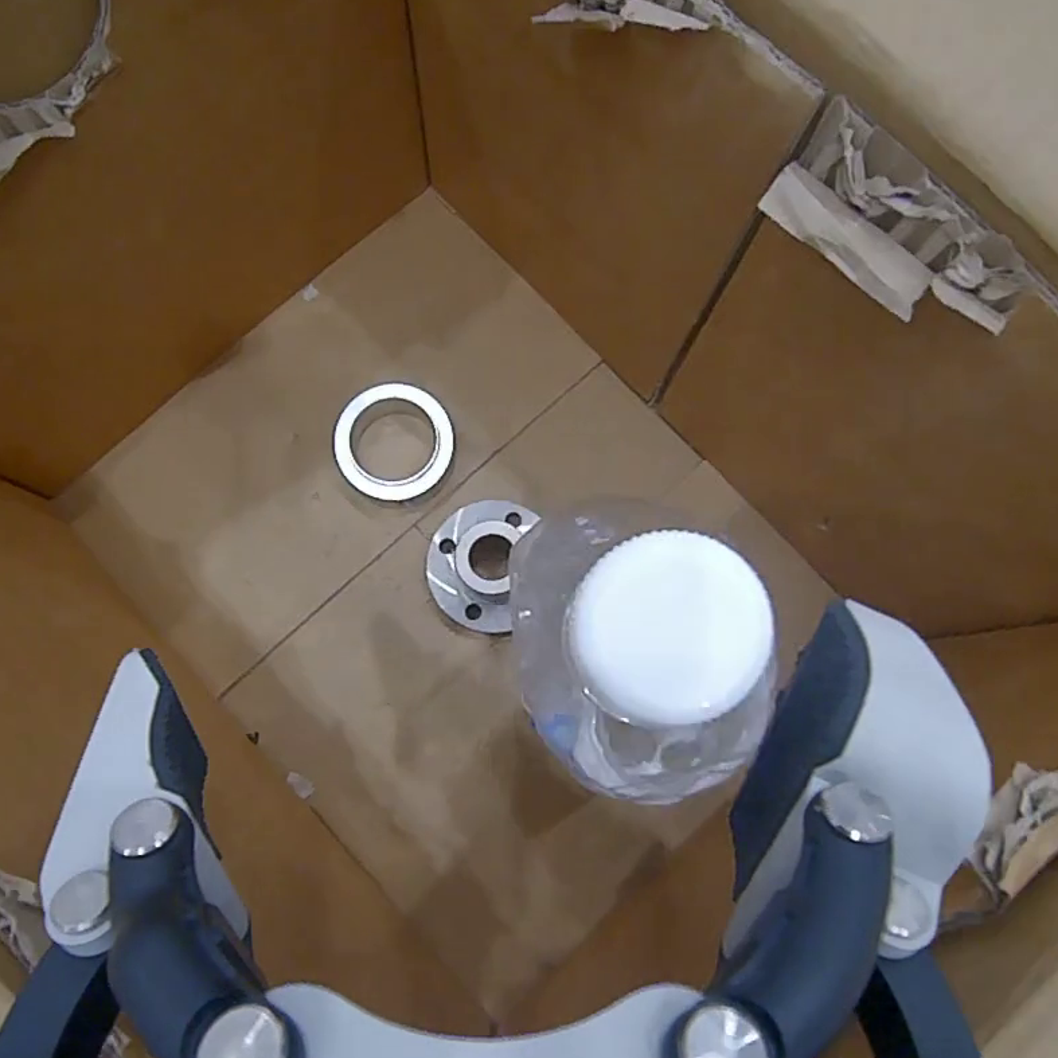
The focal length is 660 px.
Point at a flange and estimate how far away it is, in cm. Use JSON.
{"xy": [472, 565], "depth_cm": 27.6}
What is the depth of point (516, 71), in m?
0.188
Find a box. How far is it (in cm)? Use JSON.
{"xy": [73, 210], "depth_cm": 18.4}
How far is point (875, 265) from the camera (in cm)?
14.0
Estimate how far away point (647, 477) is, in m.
0.286
